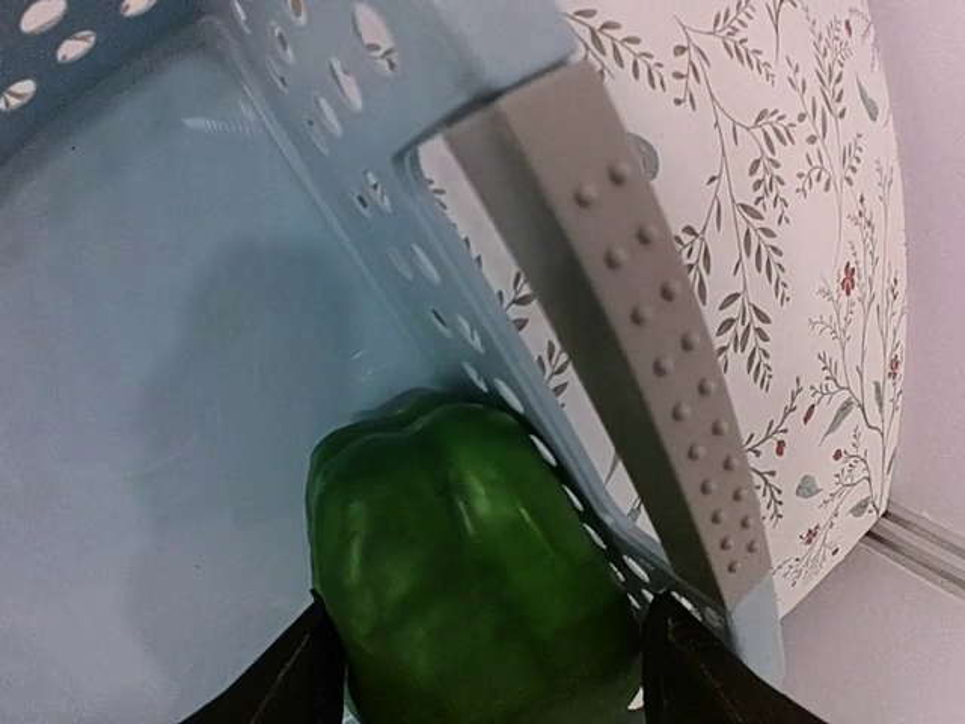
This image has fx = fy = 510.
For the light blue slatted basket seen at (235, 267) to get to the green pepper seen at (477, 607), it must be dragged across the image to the right.
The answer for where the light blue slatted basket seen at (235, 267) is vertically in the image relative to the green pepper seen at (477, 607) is up.
